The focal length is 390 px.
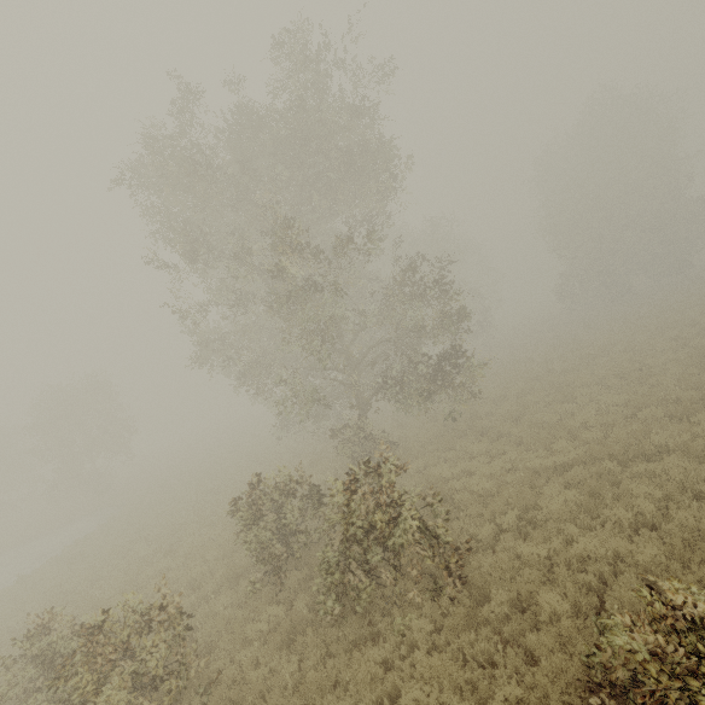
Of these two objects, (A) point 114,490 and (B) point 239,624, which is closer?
(B) point 239,624

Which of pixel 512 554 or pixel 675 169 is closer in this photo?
pixel 512 554

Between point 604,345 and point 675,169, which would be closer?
point 604,345

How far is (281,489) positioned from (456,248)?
3245 centimetres

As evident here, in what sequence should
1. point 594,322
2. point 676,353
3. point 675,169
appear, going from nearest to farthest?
point 676,353, point 594,322, point 675,169

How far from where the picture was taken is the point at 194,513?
729 inches

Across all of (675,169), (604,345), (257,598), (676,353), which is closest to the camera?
(257,598)

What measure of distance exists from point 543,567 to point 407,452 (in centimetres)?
990

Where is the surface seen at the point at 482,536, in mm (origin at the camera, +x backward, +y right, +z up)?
(-8908, 2994, -4286)

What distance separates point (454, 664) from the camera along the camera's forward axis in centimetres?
587

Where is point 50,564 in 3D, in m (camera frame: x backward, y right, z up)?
(-19.61, -16.02, -11.24)

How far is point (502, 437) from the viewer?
15.2m

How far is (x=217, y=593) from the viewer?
36.9ft

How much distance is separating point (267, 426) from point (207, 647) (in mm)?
32726

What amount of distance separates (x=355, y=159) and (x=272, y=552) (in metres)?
15.5

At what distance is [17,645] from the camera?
749 cm

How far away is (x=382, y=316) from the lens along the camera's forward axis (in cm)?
1717

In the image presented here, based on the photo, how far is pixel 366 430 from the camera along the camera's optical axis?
53.0 ft
